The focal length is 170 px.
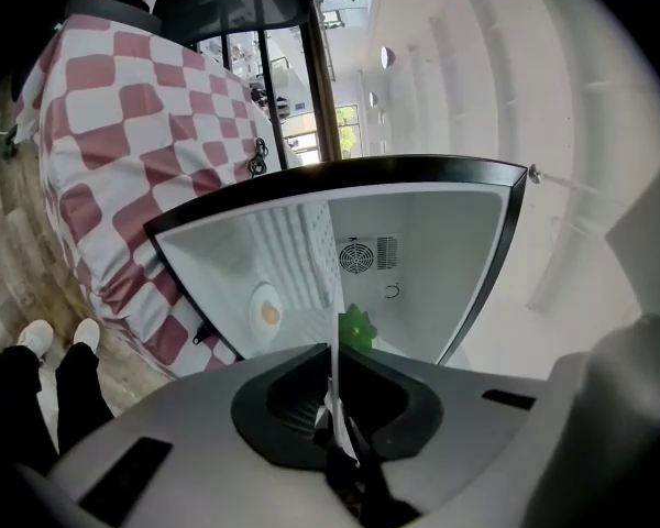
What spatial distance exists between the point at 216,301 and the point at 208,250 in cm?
9.3

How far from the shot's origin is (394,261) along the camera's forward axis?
38.1 cm

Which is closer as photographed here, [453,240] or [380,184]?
[380,184]

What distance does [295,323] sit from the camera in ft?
1.53

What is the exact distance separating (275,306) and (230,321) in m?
0.14

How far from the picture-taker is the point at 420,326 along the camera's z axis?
32.3 centimetres

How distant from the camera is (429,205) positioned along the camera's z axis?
24.1 cm

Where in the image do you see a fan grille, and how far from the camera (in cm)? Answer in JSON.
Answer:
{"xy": [359, 256], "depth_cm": 37.3}

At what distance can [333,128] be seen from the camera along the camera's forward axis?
0.53m

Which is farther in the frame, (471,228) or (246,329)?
(246,329)

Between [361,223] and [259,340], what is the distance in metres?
0.36

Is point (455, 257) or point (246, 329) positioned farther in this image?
point (246, 329)

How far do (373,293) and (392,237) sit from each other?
171 millimetres

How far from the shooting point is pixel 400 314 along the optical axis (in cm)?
41.9

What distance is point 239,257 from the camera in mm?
327

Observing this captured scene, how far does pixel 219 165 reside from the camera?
1.073 feet

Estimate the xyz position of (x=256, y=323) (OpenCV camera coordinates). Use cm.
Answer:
(-17.4, 14.2, 36.4)

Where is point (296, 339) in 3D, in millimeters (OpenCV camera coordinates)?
(-92, 206, 425)

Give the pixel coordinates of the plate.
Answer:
(336, 338)
